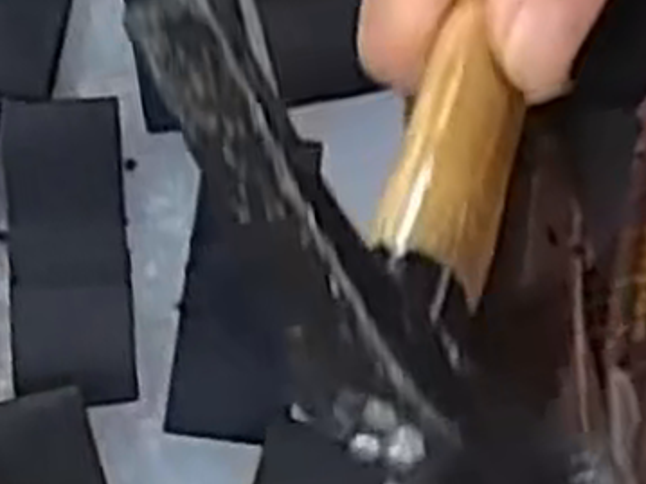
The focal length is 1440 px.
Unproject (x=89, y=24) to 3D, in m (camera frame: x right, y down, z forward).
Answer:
(-0.053, -0.049, 0.324)

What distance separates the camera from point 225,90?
0.207 meters

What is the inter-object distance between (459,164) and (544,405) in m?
0.116

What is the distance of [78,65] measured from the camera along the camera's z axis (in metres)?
0.322

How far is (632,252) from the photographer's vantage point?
1.077 ft

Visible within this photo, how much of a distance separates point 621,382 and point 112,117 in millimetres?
126

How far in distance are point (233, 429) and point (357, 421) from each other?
5.7 centimetres

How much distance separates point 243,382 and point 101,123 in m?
0.065

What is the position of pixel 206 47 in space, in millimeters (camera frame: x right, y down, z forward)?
(-17, -28, 205)

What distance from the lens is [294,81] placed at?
31.2 centimetres

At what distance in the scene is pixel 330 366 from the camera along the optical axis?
0.227 m

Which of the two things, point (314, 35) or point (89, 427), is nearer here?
point (89, 427)

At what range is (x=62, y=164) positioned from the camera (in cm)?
30.3

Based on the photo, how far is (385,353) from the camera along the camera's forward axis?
221mm

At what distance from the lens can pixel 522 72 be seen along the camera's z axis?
262 millimetres

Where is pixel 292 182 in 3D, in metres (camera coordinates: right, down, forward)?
(-0.005, -0.009, 0.211)

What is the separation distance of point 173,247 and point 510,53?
0.275 ft

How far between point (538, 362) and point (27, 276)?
5.20 inches

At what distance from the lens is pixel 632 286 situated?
324 mm

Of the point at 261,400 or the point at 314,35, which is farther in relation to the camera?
the point at 314,35
